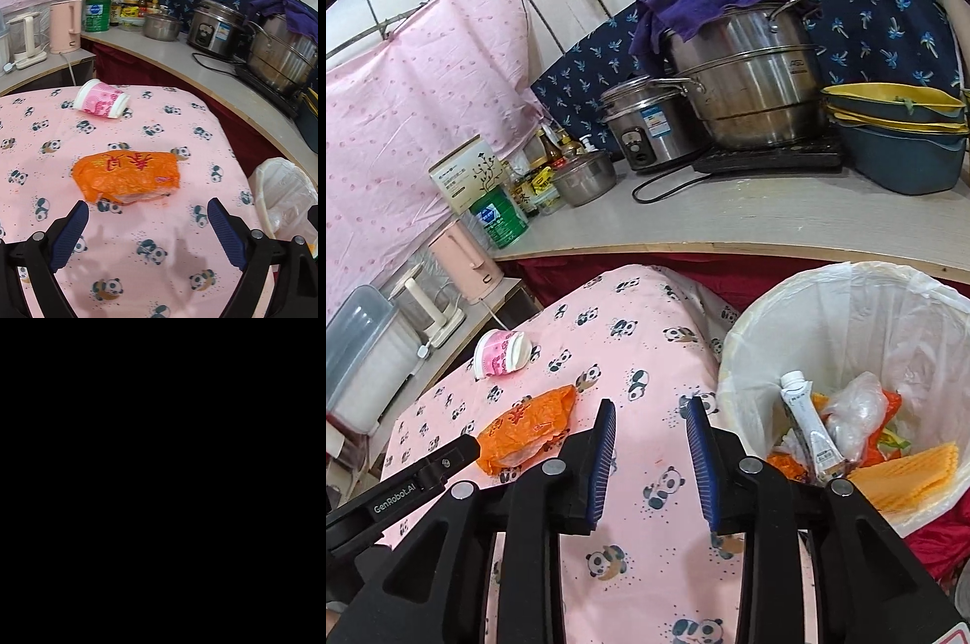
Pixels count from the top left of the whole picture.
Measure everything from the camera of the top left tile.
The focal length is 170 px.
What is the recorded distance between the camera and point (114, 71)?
2.193 ft

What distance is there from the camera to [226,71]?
500 millimetres

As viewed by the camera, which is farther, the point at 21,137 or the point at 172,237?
the point at 21,137

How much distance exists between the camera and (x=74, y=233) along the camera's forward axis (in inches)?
3.25

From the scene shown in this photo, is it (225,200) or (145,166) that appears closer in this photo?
(145,166)

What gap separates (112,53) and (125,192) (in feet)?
1.991

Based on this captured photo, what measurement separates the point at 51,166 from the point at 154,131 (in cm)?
18.6

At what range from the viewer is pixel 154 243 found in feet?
0.622

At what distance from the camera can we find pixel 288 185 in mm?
348

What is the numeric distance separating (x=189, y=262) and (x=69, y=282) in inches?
5.80

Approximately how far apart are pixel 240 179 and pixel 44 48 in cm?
87.2

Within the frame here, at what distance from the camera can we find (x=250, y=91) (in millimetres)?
476

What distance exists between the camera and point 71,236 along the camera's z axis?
78 millimetres

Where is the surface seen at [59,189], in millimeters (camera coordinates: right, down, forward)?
(-135, 43, 200)

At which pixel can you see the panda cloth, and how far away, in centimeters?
(9, 167), 19.3 centimeters

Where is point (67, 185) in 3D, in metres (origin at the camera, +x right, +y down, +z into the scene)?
(-0.126, 0.037, 0.207)

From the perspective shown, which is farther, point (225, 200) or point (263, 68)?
point (263, 68)

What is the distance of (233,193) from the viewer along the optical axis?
251 millimetres
